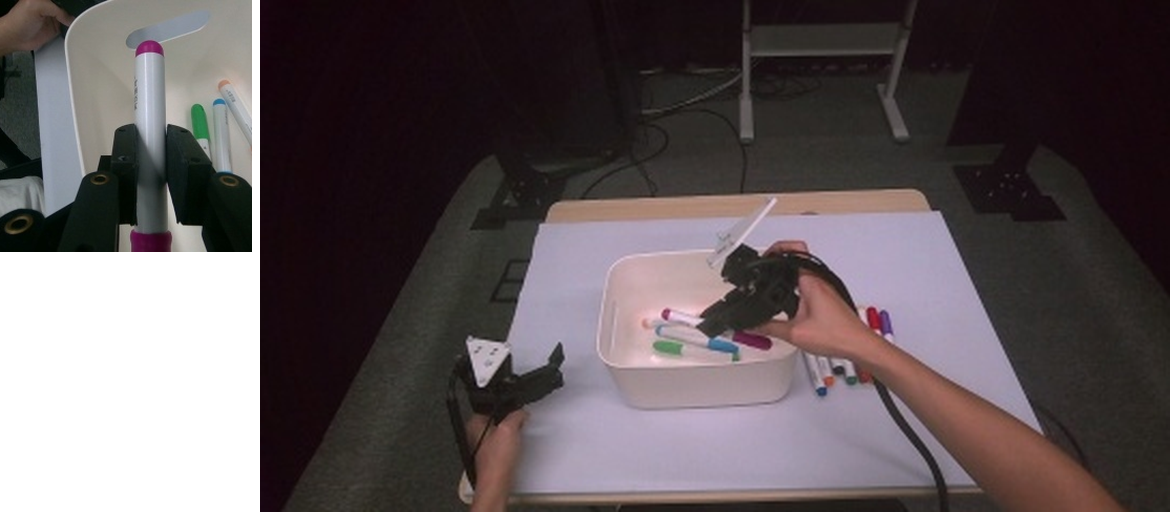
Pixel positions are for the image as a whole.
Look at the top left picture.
- farther item, point (101, 37) vs the marker at (149, 116): point (101, 37)
- depth to point (210, 169): 2.9 in
- viewer distance to point (168, 10): 8.0 in
- far object point (112, 110) vs point (71, 135): point (71, 135)
- viewer distance to point (222, 45): 9.8 in
- point (53, 180) distance to camera: 11.4 in
